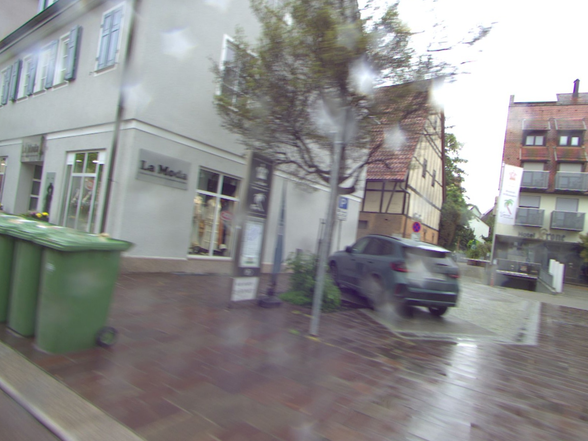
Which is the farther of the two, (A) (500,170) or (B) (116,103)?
(A) (500,170)

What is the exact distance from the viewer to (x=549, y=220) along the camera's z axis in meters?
27.4

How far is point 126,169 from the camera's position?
8004 millimetres

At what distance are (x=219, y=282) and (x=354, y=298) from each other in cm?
340

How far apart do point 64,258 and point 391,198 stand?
695 inches

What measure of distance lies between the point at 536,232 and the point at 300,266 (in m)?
27.2

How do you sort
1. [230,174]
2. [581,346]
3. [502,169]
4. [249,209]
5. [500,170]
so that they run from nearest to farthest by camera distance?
[249,209]
[581,346]
[230,174]
[502,169]
[500,170]

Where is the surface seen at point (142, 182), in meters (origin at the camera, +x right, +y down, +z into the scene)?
(-3.20, -0.76, 8.15)

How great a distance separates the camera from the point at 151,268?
8.42 meters

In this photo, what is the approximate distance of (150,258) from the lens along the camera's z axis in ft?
27.4

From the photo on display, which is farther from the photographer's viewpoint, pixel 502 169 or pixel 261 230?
pixel 502 169

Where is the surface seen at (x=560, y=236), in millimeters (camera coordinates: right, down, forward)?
(20384, 1185, 26815)

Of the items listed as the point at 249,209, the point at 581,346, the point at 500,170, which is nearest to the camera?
the point at 249,209

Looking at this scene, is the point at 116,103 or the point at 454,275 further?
the point at 116,103

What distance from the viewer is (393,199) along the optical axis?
19.5 metres

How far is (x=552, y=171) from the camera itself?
2818cm

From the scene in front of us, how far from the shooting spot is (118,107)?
26.4 ft

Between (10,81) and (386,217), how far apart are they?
16.6 metres

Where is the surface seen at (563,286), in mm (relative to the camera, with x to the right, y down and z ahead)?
(18842, 4435, 24392)

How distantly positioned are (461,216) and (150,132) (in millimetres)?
24450

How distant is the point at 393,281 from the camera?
740 cm

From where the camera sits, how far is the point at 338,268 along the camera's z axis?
10.2 meters

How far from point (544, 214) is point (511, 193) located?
4.21 meters
